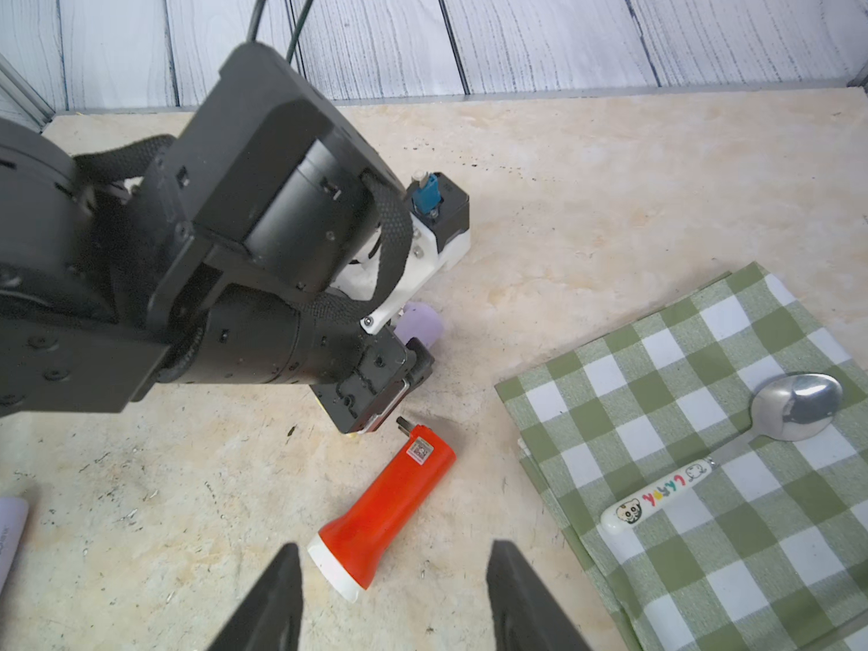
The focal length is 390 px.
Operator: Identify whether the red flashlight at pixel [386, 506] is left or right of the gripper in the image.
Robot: left
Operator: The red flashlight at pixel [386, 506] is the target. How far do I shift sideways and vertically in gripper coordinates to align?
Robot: left 1.0 centimetres and down 12.9 centimetres
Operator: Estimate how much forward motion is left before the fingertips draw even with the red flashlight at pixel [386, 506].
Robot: approximately 12.3 centimetres
